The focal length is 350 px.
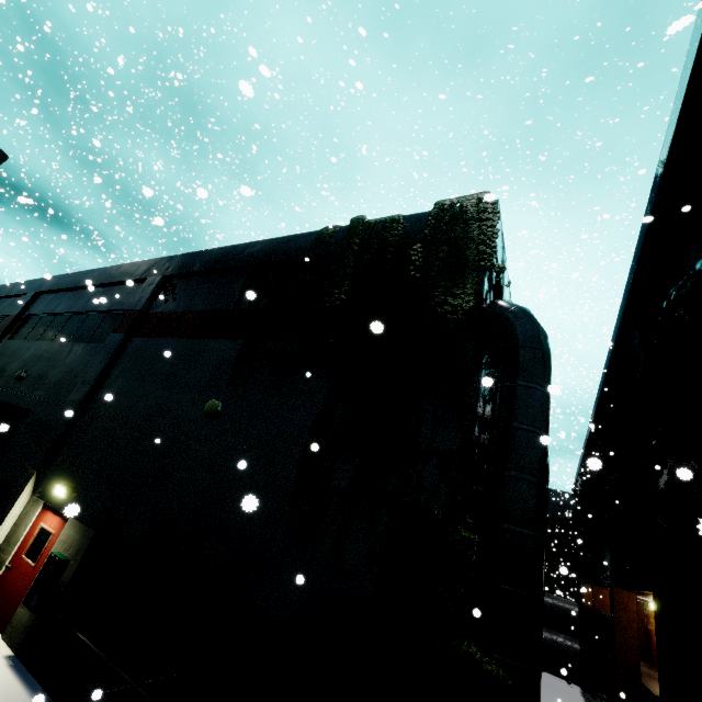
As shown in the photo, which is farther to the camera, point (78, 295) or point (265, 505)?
point (78, 295)

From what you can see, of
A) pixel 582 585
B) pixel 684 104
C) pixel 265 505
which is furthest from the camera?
pixel 582 585

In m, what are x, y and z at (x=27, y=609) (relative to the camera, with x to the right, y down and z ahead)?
(-6.69, 5.35, 7.27)

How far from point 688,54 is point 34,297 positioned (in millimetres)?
26291

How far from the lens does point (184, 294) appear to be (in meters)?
11.6

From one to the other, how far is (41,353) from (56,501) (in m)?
8.18

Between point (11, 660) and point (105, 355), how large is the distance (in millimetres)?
7498

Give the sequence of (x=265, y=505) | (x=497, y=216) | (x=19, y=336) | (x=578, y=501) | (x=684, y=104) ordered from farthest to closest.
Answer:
(x=578, y=501)
(x=19, y=336)
(x=684, y=104)
(x=497, y=216)
(x=265, y=505)

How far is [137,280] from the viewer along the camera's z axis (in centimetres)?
1345

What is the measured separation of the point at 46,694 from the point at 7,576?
11.7 ft

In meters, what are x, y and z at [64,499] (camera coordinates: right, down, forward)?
(-7.24, 3.75, 8.86)

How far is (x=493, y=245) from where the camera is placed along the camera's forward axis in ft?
22.2

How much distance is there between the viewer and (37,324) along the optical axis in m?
16.5

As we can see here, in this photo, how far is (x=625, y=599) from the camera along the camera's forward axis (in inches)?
694

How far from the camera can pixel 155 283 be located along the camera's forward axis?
1246 centimetres

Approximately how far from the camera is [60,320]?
608 inches

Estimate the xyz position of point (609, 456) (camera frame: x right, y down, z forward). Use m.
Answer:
(9.34, 3.83, 12.69)

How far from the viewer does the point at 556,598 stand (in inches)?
874

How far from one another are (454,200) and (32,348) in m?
17.7

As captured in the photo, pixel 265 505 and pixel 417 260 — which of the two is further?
pixel 417 260

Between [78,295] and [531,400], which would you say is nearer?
[531,400]

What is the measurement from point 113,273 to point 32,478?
851cm

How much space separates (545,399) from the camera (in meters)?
6.42
